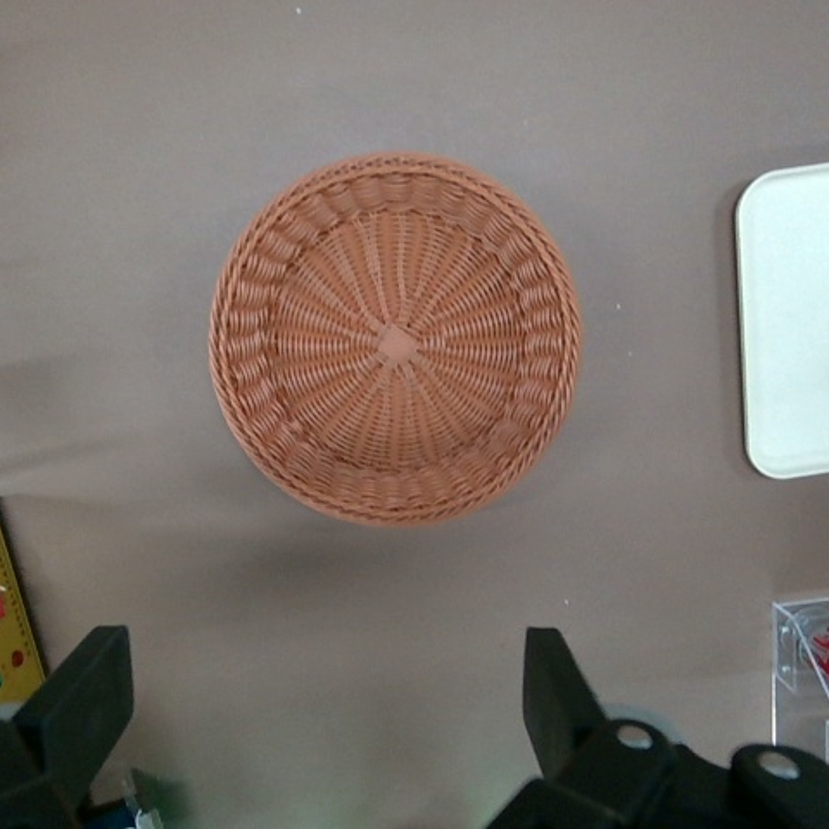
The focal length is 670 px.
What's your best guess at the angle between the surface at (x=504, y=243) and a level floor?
~56 deg
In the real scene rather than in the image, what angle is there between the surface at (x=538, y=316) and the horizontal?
~55 deg
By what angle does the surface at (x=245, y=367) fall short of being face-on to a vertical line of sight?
~57 deg
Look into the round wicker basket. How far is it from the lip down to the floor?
~4.5 cm
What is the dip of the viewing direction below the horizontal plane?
~80 deg
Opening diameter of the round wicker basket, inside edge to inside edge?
~27.4 cm
